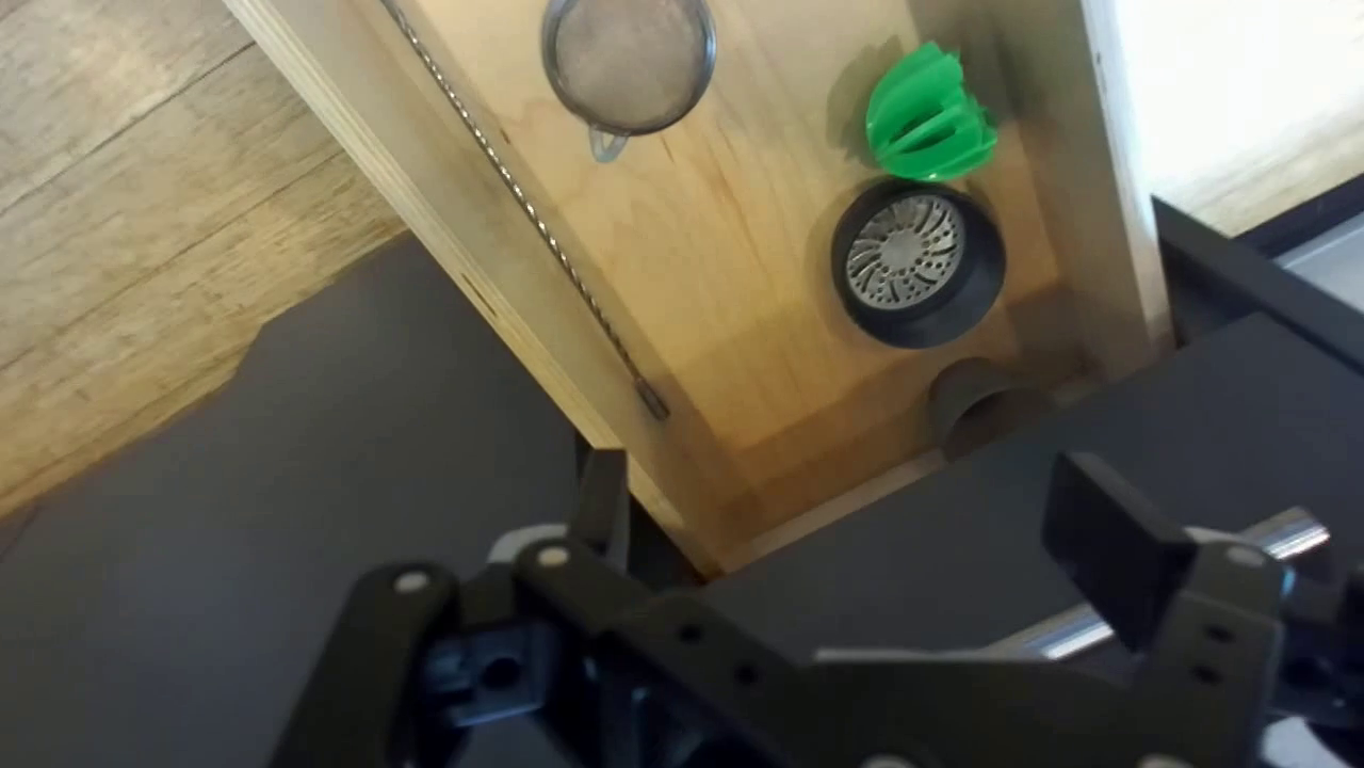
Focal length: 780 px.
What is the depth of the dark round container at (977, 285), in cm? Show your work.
True size ≈ 9.5 cm
Edge pixels: (831, 255), (1004, 276)
Size in pixels = √((1004 - 831)² + (276 - 255)²) = 174 px
Depth = focal length × true size / size in pixels = 780 × 9.5 / 174 = 42.6 cm
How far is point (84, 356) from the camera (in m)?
1.02
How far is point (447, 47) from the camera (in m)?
0.34
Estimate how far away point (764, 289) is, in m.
0.43
